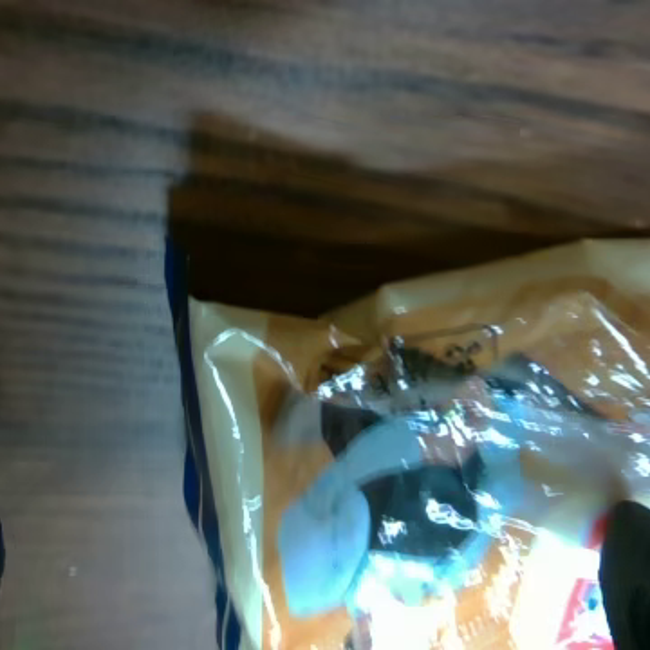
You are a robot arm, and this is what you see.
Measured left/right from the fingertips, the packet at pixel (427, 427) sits 2.1 cm right.
